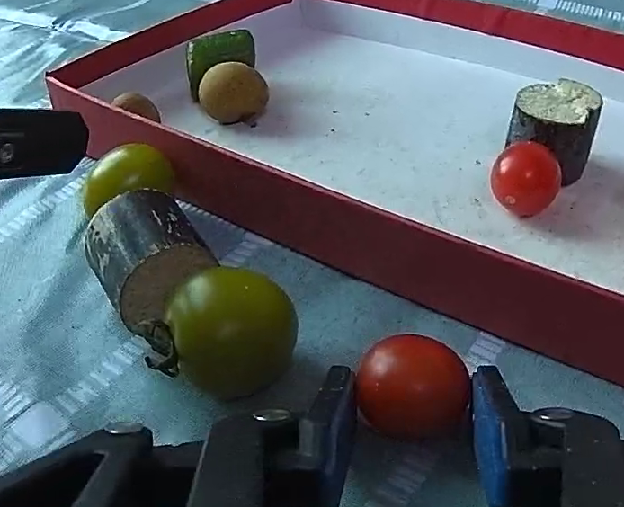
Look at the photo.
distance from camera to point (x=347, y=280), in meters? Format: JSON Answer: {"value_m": 0.216}
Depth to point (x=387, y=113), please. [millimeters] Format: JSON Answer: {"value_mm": 302}
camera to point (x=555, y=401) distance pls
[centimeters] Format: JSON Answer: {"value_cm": 17.0}
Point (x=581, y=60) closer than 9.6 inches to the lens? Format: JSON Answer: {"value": false}
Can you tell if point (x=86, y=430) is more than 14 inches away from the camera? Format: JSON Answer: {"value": false}
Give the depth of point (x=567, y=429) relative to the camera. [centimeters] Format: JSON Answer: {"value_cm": 9.1}
